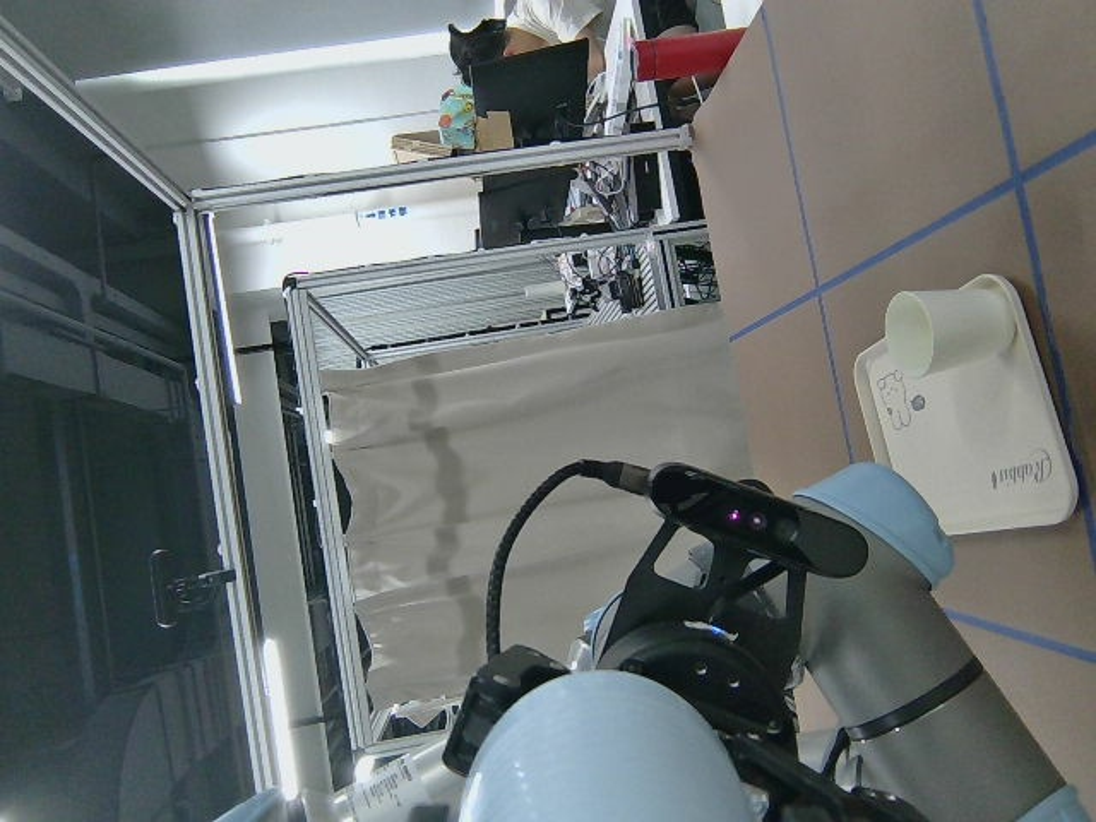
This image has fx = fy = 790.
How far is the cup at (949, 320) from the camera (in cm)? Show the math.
True span ≈ 6.8 cm
Opposite edges: (948, 289), (952, 368)
Span in the image = √((952 - 948)² + (368 - 289)²) = 79 px
Depth = focal length · true span / span in the image = 790 · 6.8 / 79 = 68.0 cm
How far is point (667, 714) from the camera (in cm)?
23.9
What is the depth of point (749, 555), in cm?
34.4
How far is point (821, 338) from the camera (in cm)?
106.3
